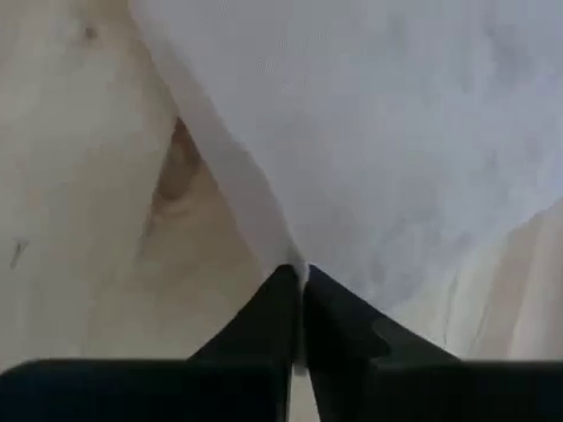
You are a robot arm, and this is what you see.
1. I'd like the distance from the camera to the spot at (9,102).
90mm
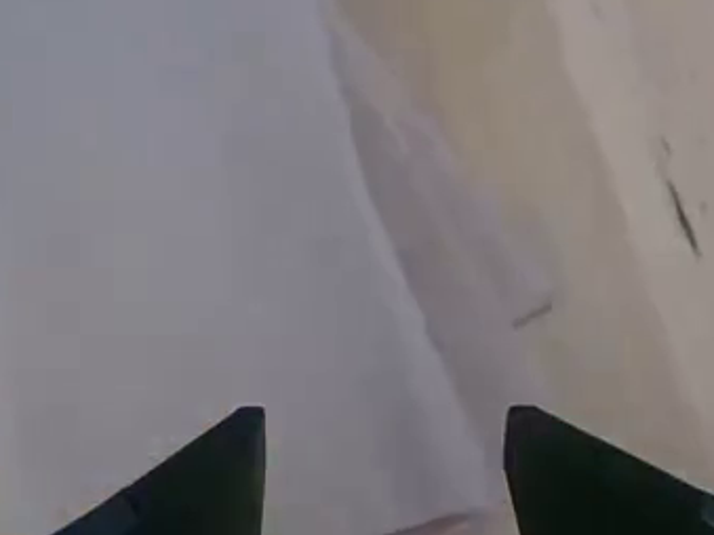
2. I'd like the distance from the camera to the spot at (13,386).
157mm
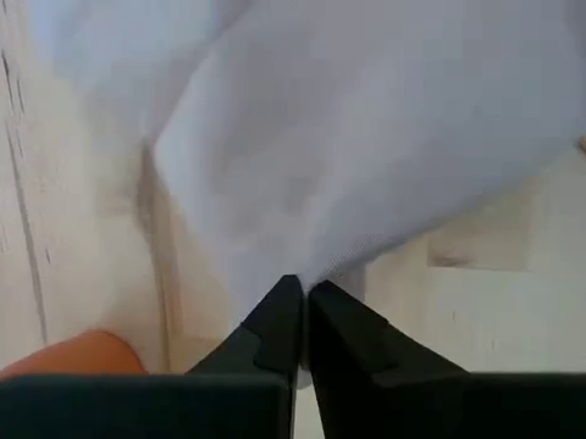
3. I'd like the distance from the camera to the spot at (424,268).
176mm
